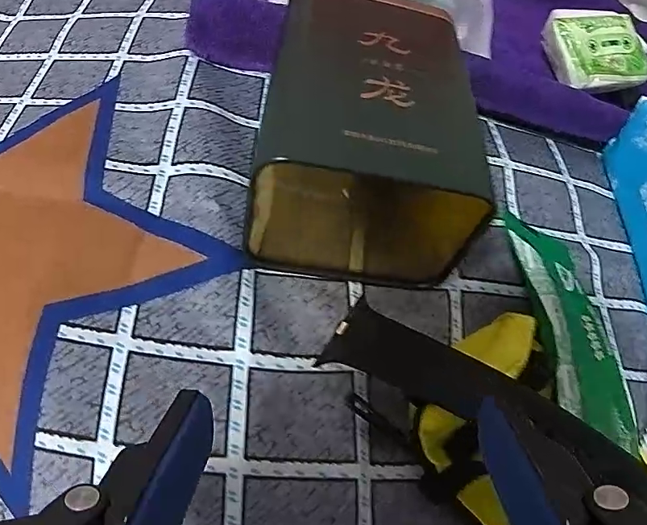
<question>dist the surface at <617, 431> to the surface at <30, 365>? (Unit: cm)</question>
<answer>approx 21.4 centimeters</answer>
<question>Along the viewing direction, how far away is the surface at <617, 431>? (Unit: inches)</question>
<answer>6.0 inches, roughly.</answer>
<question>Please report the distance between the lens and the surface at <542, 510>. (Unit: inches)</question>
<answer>Around 2.9 inches.</answer>
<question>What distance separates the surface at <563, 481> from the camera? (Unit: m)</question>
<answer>Roughly 0.077 meters.</answer>
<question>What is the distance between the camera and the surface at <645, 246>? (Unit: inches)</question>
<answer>Roughly 9.2 inches.</answer>
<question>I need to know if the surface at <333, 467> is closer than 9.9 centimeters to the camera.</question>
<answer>Nope.</answer>
